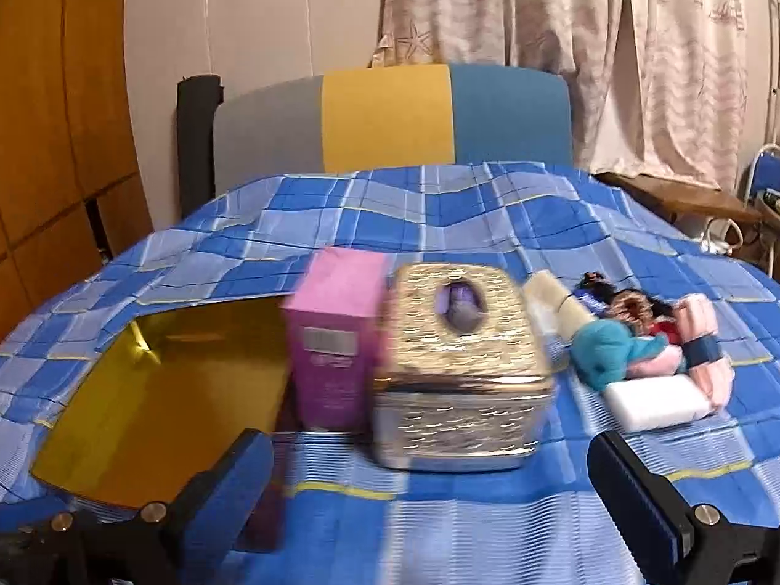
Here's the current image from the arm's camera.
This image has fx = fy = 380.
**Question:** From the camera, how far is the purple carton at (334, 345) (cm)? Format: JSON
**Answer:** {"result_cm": 25.6}

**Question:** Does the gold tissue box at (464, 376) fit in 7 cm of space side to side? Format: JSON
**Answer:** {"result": false}

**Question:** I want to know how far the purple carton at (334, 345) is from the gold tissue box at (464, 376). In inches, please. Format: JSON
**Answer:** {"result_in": 3.6}

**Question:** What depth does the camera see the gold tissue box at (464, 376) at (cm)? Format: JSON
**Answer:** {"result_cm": 23.4}

